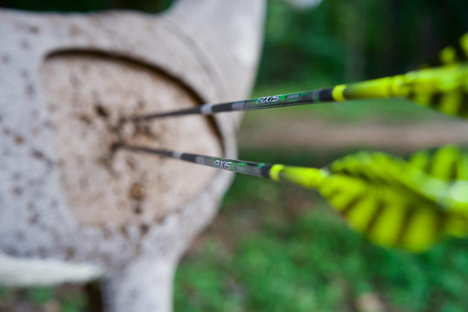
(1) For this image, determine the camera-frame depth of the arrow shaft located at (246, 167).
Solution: I'd say 367mm.
